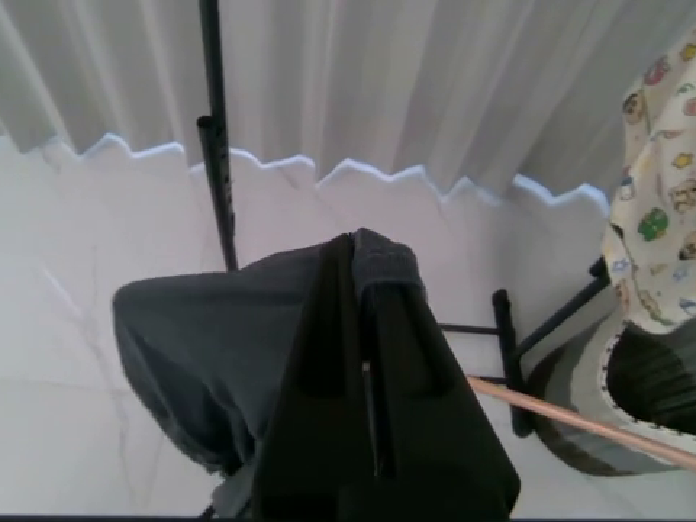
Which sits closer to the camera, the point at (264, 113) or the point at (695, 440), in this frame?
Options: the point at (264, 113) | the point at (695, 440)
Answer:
the point at (695, 440)
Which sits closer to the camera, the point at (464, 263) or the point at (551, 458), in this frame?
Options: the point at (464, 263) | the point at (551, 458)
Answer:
the point at (551, 458)
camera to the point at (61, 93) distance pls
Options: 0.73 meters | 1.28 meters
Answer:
1.28 meters
